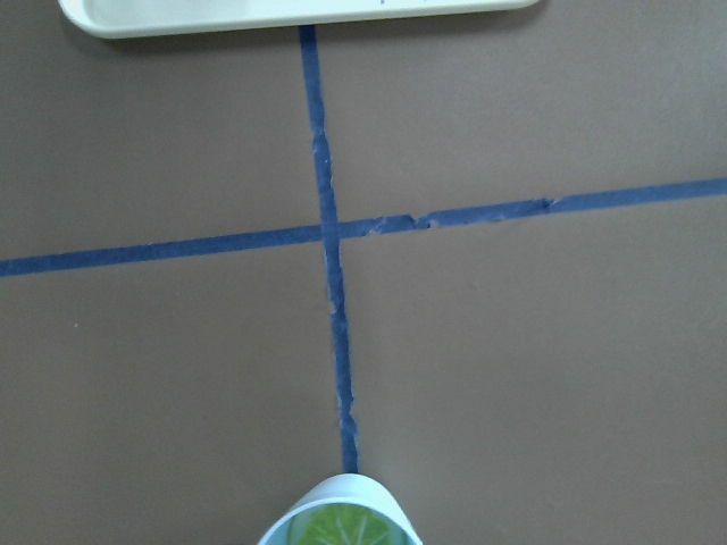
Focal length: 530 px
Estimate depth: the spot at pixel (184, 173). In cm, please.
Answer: 31.3
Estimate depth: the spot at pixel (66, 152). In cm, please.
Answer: 31.6
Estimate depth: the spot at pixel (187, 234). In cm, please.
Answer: 30.9
